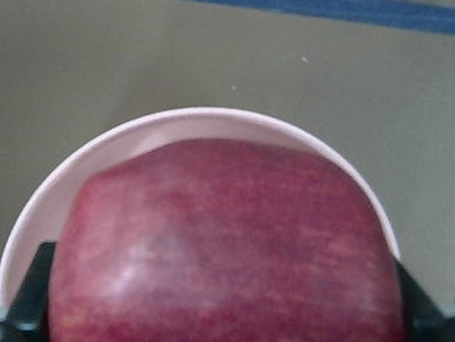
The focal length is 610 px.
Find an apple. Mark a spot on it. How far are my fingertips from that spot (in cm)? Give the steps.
Where the fingertips would meet: pixel (208, 272), depth ≈ 15.9 cm
Apple: pixel (225, 296), depth ≈ 11.2 cm
Forward = object depth - fingertip depth = 11.2 - 15.9 = -4.7 cm
Right of the fingertips ≈ 0.0 cm
Down from the fingertips ≈ -0.7 cm
Distance = √(forward² + right² + down²) = √((-4.7)² + 0.0² + (-0.7)²) = 4.8 cm
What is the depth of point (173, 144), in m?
0.144
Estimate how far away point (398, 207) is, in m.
0.237
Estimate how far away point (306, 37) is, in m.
0.221
